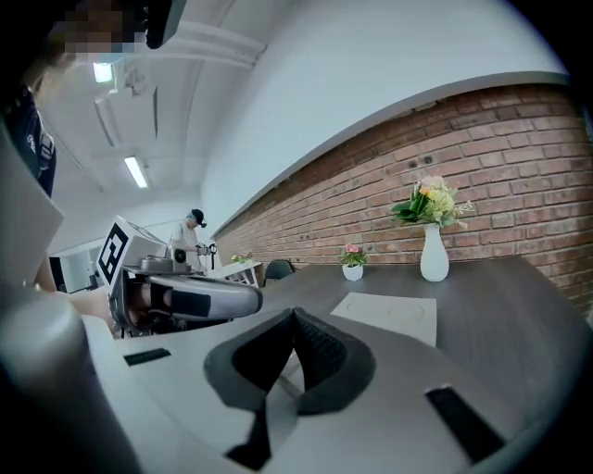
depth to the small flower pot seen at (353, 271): 575 mm
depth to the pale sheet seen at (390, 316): 250 mm
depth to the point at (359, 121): 463 mm
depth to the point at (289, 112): 698 mm
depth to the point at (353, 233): 742 mm
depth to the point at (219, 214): 2135 mm
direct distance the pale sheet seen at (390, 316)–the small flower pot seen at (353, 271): 329 mm
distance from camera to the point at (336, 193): 764 mm
